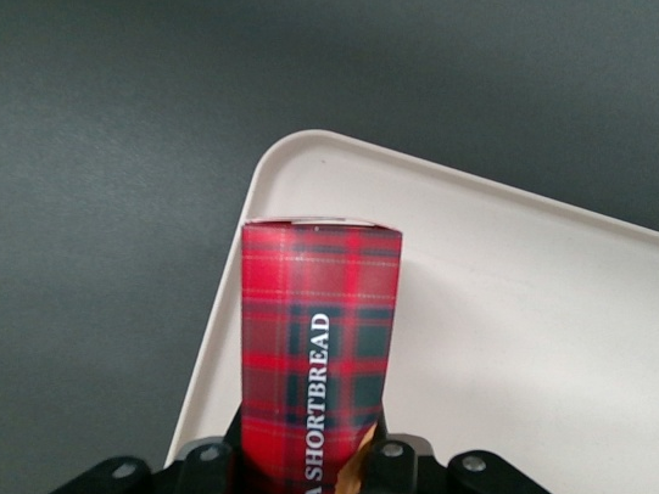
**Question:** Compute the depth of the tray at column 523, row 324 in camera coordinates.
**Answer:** ~10.4 in

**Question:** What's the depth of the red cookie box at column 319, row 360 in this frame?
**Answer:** ~4.8 in

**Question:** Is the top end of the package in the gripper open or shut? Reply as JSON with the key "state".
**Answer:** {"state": "shut"}

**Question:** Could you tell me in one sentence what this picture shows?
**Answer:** A black gripper holds a red plaid box of shortbread over a whitish tray with rounded corners, set on a dark grey surface.

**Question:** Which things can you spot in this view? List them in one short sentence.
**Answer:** I can see a red tartan shortbread box, a pale tray, black gripper fingers and a dark grey surface.

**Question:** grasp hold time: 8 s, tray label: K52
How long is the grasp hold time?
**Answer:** The grasp hold time is 8 s.

